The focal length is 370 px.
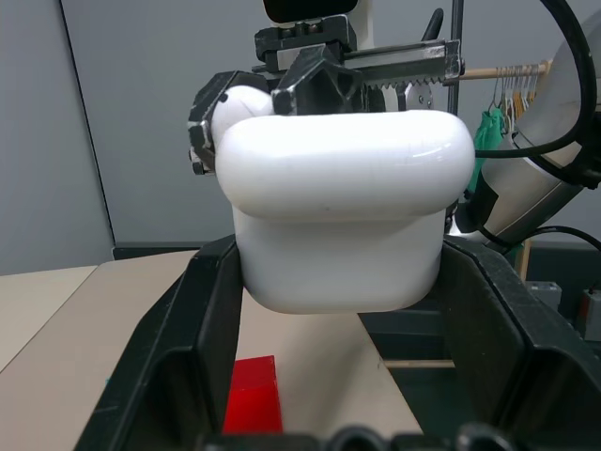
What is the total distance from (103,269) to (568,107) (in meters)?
0.666

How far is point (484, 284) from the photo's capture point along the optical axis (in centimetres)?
7.0

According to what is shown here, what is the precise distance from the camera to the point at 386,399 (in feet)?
0.973

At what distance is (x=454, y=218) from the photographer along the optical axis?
13.57 inches

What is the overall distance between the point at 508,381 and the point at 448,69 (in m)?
0.100

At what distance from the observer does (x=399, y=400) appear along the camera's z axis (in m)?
0.294

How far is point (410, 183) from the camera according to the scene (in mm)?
66

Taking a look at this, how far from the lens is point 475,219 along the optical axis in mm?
332

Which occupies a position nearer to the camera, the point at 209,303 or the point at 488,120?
the point at 209,303

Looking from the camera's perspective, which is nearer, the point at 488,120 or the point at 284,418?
the point at 284,418

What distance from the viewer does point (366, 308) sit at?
9.0 centimetres

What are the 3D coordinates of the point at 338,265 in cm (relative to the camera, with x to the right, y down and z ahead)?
(0.9, 0.9, 8.6)

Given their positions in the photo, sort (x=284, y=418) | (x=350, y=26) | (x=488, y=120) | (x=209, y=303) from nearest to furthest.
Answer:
1. (x=209, y=303)
2. (x=350, y=26)
3. (x=284, y=418)
4. (x=488, y=120)

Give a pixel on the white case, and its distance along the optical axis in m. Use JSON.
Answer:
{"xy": [342, 216], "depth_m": 0.072}

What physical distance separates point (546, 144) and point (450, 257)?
0.227 m

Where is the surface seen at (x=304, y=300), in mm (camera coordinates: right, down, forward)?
(1, 17, 89)

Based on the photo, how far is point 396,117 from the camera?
0.069m
